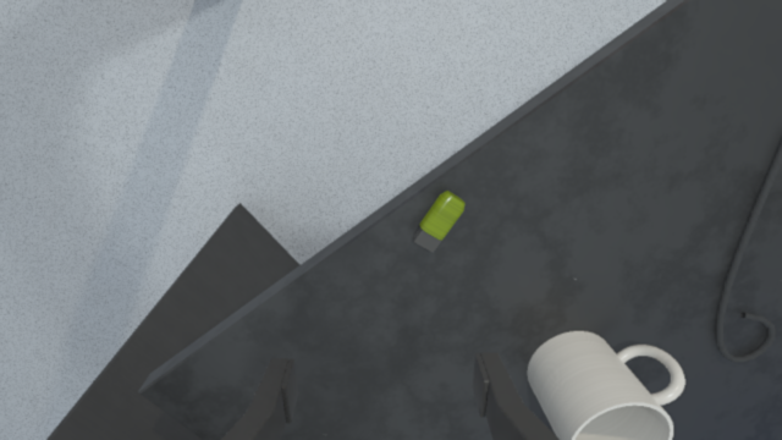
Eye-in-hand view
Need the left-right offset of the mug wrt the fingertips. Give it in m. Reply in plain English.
To be in line with the mug, the fingertips should slide 0.187 meters right.
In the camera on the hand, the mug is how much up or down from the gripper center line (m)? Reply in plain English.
The vertical component of the mug's offset from the gripper axis, in the wrist image, is 0.155 meters down.
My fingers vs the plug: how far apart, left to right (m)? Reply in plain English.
The arm's lateral step to align the jaws with the plug is 0.048 meters right.
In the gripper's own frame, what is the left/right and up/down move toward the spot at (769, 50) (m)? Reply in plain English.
The horizontal and vertical correction to target the spot at (769, 50) is 0.311 meters right and 0.112 meters up.
